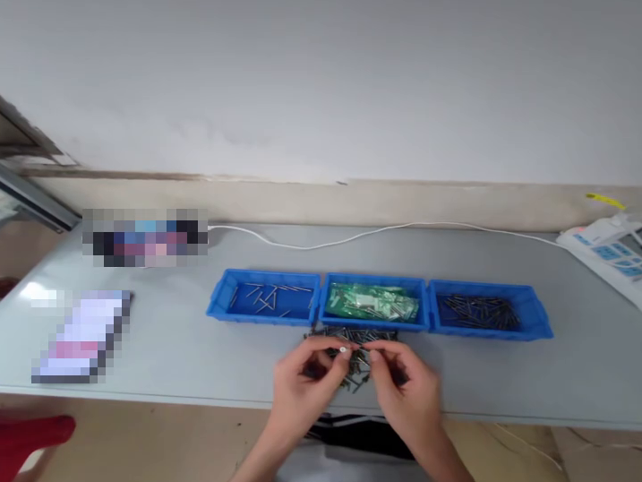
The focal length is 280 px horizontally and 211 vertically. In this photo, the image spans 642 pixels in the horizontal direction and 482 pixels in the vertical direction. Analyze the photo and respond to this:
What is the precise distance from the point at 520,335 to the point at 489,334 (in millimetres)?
40

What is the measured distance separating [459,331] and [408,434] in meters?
0.168

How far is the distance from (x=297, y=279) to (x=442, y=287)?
0.724 ft

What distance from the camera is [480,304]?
407 mm

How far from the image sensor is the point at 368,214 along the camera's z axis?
52.3 centimetres

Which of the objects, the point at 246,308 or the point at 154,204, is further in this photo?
the point at 154,204

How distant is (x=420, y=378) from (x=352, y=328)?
129 millimetres

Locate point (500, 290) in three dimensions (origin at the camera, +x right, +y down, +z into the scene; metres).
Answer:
(0.270, 0.099, 0.407)

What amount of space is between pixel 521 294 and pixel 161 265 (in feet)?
1.859

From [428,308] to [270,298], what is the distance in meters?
0.232

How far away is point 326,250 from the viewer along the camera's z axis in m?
0.542

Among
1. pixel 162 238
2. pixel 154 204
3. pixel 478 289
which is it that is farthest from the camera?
pixel 154 204

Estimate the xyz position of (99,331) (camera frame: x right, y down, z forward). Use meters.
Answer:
(-0.335, 0.181, 0.420)

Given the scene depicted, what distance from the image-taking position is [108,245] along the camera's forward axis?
1.445 feet

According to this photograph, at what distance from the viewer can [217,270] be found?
0.491 meters

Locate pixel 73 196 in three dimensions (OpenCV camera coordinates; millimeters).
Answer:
(-443, -103, 526)

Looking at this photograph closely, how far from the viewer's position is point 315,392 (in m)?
0.282

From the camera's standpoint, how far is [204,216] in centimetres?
50.5

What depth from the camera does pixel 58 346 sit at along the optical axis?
385 millimetres

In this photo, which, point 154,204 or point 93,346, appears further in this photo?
point 154,204

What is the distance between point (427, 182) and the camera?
18.02 inches

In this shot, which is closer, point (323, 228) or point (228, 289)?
point (228, 289)

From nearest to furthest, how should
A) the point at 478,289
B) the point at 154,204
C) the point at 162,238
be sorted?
the point at 478,289, the point at 162,238, the point at 154,204
